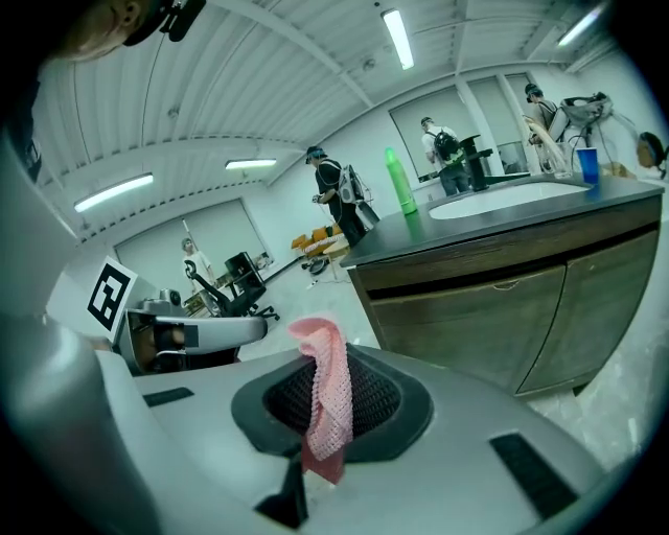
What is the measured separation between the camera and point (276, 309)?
2.23 meters

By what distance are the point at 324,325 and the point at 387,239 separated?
0.26 metres

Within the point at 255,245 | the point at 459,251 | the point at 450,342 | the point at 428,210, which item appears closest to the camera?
the point at 459,251

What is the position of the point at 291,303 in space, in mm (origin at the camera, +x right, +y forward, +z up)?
(-651, 2219, -537)

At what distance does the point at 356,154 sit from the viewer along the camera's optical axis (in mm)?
3169

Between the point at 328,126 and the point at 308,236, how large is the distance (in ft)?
9.86

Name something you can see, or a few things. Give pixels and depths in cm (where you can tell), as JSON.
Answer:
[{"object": "cloth", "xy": [325, 399], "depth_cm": 7.9}, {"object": "cabinet doors", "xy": [491, 319]}]

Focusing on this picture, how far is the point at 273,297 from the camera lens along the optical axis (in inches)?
110.58

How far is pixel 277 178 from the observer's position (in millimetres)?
4271

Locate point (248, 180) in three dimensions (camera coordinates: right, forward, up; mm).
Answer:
(-2519, 3877, 2489)

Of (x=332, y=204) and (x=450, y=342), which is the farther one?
(x=332, y=204)

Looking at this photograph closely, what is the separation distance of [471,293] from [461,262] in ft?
0.20

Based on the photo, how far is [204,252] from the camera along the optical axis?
3.18 m

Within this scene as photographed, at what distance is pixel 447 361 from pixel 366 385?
350 millimetres

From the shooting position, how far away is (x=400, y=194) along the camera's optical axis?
0.46 m

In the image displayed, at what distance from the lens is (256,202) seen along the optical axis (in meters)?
4.23

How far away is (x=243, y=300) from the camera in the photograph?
1.70m

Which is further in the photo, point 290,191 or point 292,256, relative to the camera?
point 292,256
